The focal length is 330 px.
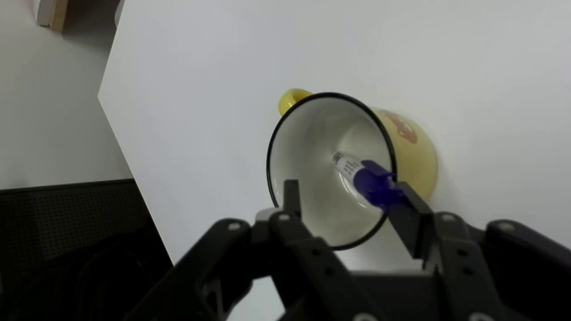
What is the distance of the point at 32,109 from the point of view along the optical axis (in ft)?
2.89

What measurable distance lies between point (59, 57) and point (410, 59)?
1.18 meters

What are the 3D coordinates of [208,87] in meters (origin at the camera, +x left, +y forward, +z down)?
(0.100, 0.421, -0.096)

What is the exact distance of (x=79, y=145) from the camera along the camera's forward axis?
0.90 metres

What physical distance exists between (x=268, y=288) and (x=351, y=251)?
12.5 cm

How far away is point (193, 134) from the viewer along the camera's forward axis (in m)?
0.45

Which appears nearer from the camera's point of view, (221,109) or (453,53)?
(453,53)

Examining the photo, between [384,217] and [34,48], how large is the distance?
1.25 meters

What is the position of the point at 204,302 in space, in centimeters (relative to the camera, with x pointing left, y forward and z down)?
(2.2, 8.6, 3.7)

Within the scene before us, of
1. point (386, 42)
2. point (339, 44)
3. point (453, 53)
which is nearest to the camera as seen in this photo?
point (453, 53)

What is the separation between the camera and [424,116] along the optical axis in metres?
0.24

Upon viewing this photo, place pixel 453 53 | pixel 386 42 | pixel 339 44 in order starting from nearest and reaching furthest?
pixel 453 53 < pixel 386 42 < pixel 339 44

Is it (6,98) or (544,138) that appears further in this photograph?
(6,98)

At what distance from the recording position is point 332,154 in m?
0.27

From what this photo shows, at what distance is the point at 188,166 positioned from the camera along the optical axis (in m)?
0.46

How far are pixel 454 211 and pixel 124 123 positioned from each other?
56.4cm

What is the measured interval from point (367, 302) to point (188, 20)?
45.5 cm

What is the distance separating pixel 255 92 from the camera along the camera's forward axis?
36.4cm

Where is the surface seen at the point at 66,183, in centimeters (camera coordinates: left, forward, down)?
(54.9, 81.5, 5.3)

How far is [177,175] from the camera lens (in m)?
0.48

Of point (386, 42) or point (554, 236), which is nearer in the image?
point (554, 236)

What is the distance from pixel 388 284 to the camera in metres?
0.09

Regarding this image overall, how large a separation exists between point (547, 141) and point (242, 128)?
0.917 ft
